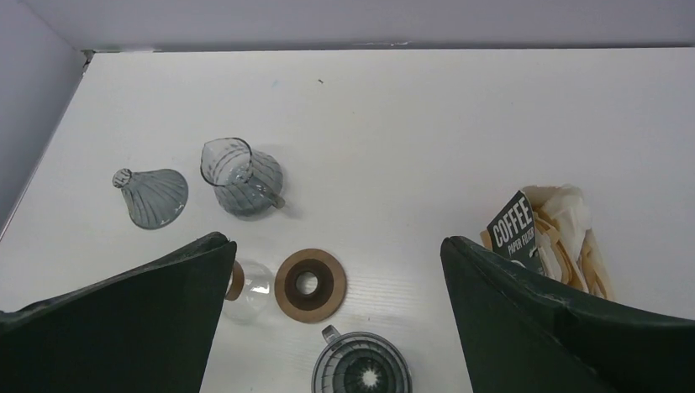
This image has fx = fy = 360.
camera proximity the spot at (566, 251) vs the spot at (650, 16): The spot at (566, 251)
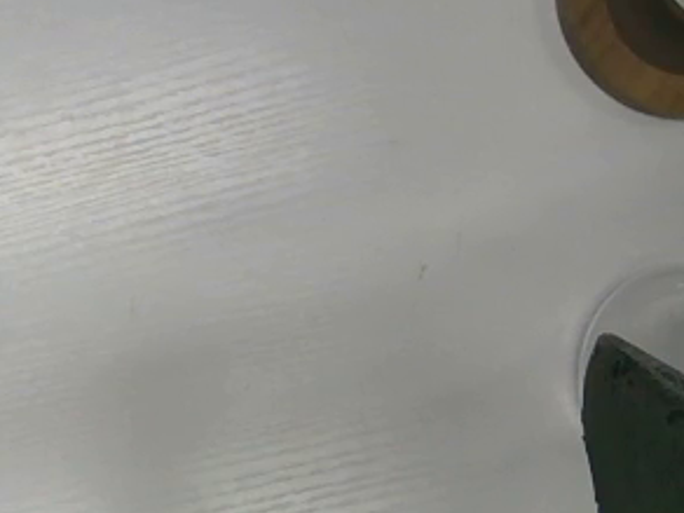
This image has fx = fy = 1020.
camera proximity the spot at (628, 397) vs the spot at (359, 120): The spot at (628, 397)
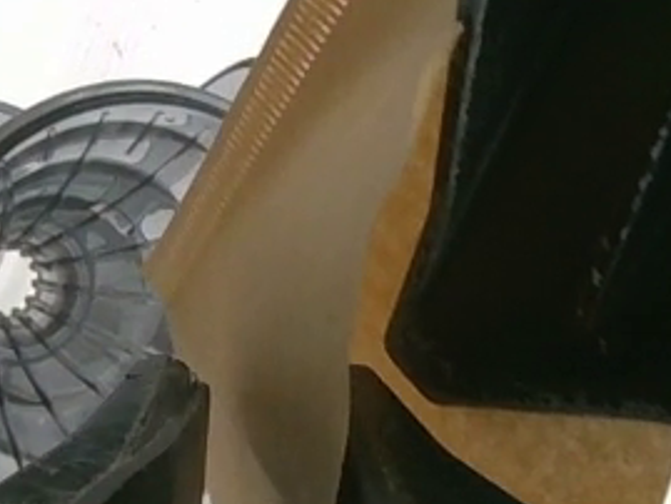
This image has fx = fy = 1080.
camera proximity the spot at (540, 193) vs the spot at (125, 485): The spot at (125, 485)
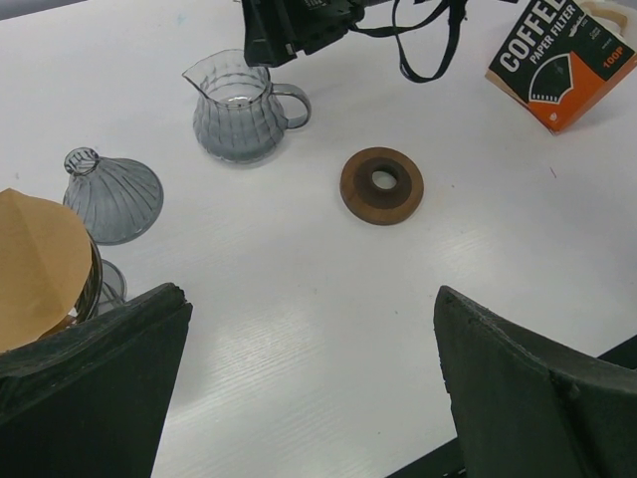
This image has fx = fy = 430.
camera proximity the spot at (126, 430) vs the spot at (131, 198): The spot at (126, 430)
